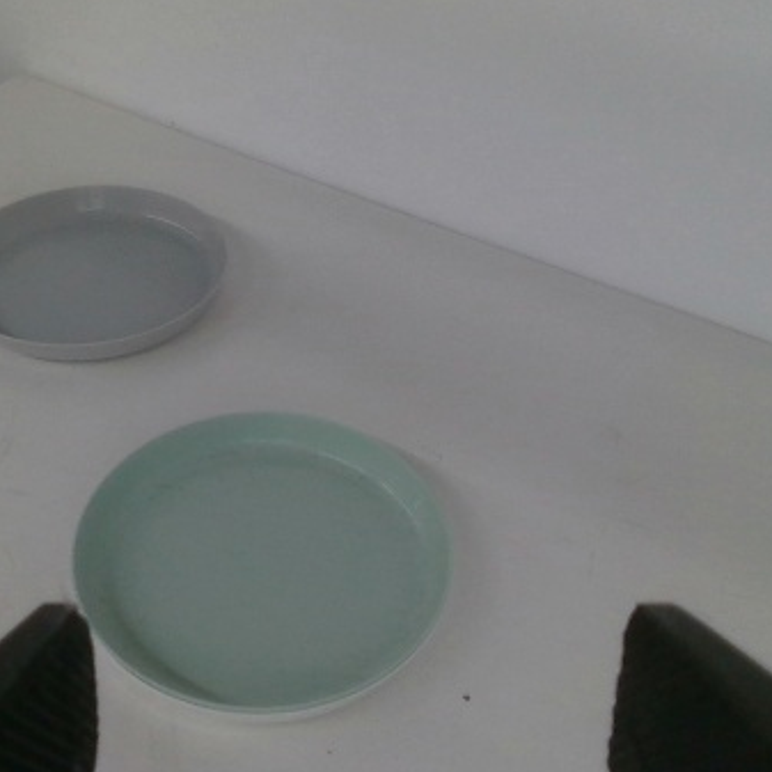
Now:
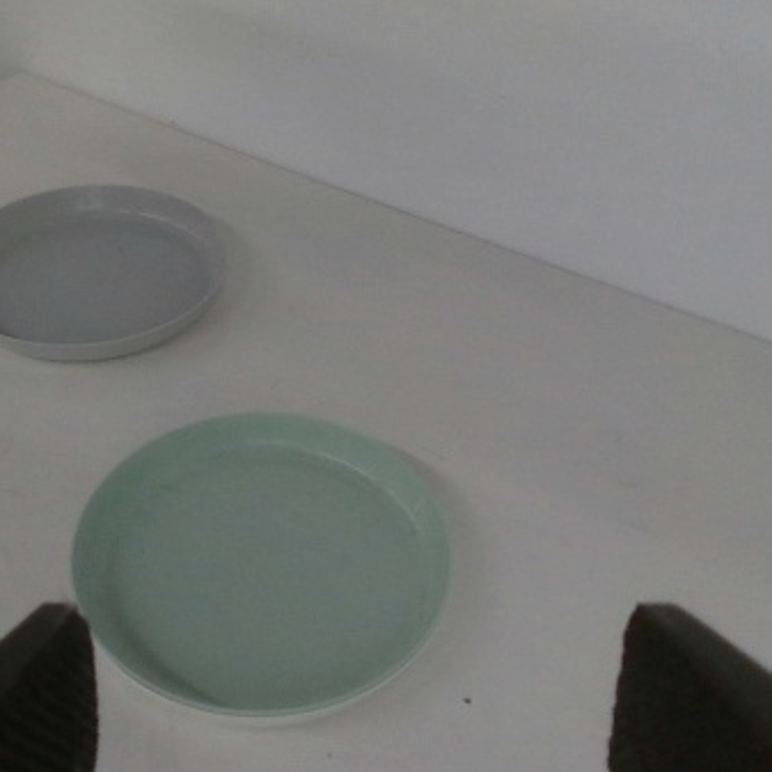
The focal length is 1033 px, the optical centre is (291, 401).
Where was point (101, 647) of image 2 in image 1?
[102, 645]
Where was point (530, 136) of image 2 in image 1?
[529, 137]
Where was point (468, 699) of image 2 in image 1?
[467, 697]
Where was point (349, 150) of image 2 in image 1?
[349, 150]
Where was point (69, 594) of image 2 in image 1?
[70, 593]
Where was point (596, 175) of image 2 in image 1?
[596, 176]
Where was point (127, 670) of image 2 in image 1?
[128, 667]
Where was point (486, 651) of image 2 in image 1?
[486, 649]
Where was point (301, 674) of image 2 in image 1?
[301, 672]
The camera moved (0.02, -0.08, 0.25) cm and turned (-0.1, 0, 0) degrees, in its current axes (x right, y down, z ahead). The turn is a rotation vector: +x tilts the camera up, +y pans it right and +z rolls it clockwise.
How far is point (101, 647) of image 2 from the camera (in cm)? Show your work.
Same point in image 1: (102, 645)
Lens distortion: small
With the camera's turn undone = (102, 645) rotated by (0.1, 0, 0) degrees = (102, 643)
Parallax in y = 643 - 647 = -4 px, too small to triangulate
Depth by eye ≈ 46.8 cm
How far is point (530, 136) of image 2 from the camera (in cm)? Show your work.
Same point in image 1: (529, 137)
Lens distortion: small
With the camera's turn undone = (529, 137) rotated by (0.1, 0, 0) degrees = (529, 135)
Parallax in x = 529 - 530 = -1 px, too small to triangulate
Depth by eye ≈ 68.1 cm
